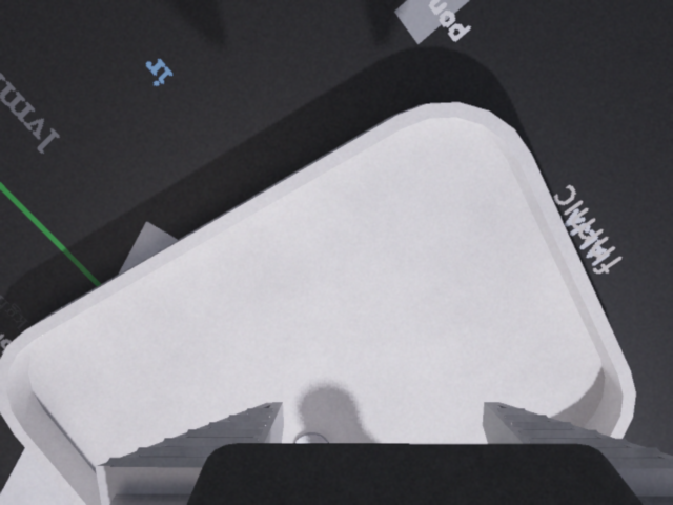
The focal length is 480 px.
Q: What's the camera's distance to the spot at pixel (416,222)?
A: 0.233m
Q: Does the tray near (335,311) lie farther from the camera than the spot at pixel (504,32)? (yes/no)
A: Yes
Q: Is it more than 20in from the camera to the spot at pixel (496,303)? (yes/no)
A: No
